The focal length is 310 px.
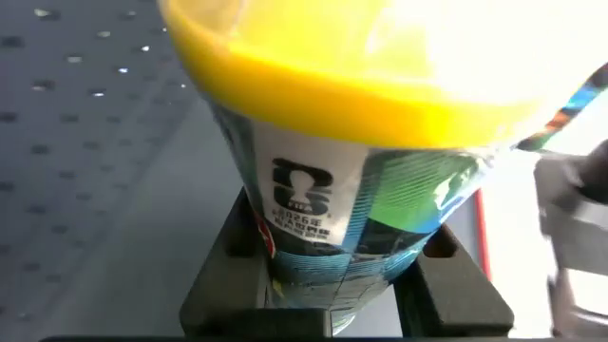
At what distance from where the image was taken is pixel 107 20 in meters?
0.206

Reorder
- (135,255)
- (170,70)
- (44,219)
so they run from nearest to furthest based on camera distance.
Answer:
(44,219) → (135,255) → (170,70)

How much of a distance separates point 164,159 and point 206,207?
69 millimetres

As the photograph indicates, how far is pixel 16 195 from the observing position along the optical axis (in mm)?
172

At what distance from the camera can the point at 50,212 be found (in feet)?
0.633

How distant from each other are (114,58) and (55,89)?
5.1 centimetres

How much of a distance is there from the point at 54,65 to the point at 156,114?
4.04 inches

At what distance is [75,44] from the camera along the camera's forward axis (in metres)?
0.187

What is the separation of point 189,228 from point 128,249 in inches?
1.78

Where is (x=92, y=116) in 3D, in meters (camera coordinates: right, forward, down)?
(-0.144, 0.211, -0.041)

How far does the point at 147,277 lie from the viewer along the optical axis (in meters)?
0.221

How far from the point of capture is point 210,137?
30.2cm

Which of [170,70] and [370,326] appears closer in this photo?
[370,326]

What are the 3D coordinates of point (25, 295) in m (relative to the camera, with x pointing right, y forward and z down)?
(-0.172, 0.192, 0.074)

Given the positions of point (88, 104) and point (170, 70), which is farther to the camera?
point (170, 70)

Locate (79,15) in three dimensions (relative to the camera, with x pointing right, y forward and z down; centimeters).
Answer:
(-13.5, 18.5, -9.6)

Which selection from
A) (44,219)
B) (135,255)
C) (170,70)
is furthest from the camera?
(170,70)

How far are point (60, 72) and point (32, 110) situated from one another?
0.091 feet

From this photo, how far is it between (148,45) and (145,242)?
15.7 cm

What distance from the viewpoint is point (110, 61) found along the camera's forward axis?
0.709 feet

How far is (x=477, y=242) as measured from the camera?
0.248 meters

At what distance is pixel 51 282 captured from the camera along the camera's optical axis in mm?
205
